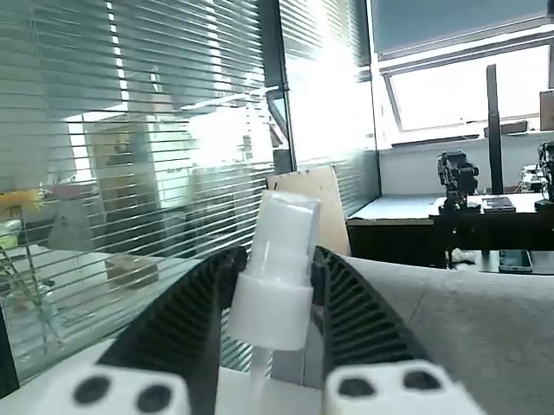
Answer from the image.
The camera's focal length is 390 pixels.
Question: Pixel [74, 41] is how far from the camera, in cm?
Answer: Around 82.0 centimetres

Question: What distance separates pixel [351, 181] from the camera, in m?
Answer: Around 2.060 metres

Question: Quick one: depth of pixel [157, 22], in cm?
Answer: Around 102.8 centimetres

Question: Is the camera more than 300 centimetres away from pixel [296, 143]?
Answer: No

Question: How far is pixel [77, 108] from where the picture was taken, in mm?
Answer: Around 814 millimetres

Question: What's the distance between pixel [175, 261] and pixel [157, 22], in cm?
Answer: Around 62.7 centimetres

